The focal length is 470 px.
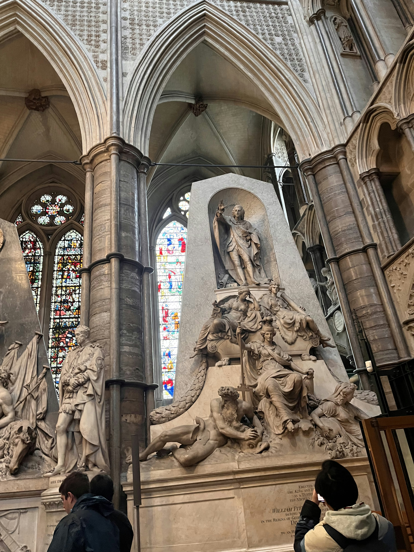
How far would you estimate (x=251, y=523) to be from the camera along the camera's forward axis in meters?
4.77

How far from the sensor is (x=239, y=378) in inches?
252

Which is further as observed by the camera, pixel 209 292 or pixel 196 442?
pixel 209 292

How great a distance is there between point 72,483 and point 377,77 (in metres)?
9.76

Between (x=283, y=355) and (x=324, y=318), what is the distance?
5.00 ft

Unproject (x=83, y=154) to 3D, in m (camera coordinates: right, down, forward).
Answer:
(-2.39, -2.35, 9.11)

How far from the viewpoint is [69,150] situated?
44.0 ft

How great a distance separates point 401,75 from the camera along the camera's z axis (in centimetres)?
800

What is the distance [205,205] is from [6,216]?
8.29 m

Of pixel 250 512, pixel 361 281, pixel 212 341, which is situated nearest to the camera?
pixel 250 512

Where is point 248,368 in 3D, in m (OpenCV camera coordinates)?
(0.56, 1.24, 6.30)

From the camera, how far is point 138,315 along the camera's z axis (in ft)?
25.2

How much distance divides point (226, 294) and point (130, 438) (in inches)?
102

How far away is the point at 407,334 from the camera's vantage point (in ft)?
25.4

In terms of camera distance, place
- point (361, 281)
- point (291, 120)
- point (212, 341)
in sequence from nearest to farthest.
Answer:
point (212, 341)
point (361, 281)
point (291, 120)

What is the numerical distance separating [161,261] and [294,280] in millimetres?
7308

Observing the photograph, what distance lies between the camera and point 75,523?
5.93 ft

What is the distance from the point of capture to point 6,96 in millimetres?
12180

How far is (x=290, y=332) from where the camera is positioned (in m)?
6.99

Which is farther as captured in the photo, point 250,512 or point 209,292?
point 209,292

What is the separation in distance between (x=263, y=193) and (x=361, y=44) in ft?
16.3

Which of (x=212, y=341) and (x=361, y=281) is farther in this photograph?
(x=361, y=281)

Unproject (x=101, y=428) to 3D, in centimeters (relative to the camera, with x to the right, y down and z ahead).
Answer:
(-124, 179, 551)
